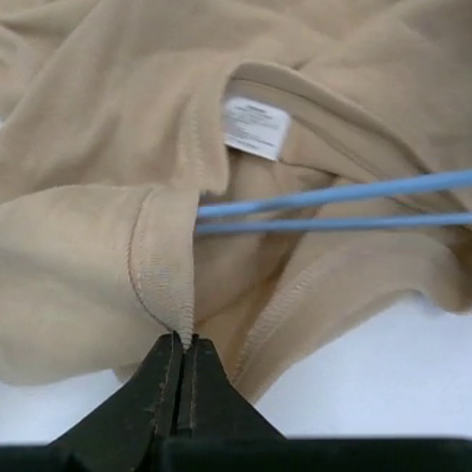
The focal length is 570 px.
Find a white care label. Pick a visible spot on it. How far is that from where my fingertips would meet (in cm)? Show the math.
Where the fingertips would meet: at (187, 348), depth ≈ 14.9 cm
White care label: at (255, 124), depth ≈ 23.1 cm
Ahead = object depth - fingertip depth = 23.1 - 14.9 = 8.2 cm
Right of the fingertips ≈ 2.4 cm
Down from the fingertips ≈ -8.0 cm
Total distance = √(ahead² + right² + down²) = √(8.2² + 2.4² + (-8.0)²) = 11.7 cm
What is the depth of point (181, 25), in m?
0.245
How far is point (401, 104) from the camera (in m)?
0.224
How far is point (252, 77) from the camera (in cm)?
22.8
